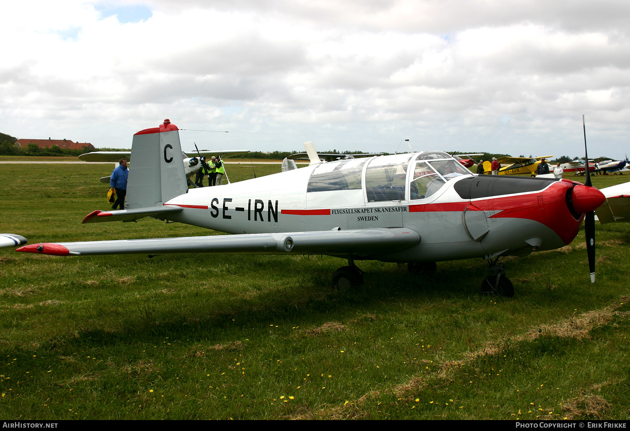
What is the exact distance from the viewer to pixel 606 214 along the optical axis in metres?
10.1

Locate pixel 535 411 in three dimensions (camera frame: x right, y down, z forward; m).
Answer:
(1.71, 1.52, 3.39)

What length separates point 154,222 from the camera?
14.2 m

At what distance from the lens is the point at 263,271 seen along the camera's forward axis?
8312mm

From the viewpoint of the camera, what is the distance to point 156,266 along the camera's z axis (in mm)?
8445

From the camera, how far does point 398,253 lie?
6.74 metres

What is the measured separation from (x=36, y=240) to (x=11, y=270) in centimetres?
279

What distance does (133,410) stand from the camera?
3535 mm

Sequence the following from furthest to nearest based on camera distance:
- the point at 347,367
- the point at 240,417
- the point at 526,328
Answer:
the point at 526,328
the point at 347,367
the point at 240,417

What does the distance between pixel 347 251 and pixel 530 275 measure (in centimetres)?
348

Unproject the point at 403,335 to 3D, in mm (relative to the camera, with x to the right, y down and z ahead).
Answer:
(1005, 1363, 4977)

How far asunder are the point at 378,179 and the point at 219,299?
3074 mm

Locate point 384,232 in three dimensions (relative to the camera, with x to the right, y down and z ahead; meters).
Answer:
(1.03, 0.24, 6.44)

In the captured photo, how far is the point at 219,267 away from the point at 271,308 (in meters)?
2.59

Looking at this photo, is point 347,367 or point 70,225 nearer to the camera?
point 347,367

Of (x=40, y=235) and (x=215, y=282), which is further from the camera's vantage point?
(x=40, y=235)

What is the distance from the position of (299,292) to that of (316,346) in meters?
2.22

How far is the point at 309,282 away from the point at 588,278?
4579mm

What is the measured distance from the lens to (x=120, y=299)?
6445mm

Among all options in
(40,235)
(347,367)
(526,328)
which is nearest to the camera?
(347,367)

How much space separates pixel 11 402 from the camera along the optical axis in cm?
362

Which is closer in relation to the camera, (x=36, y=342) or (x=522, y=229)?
(x=36, y=342)

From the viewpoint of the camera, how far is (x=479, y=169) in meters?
23.5
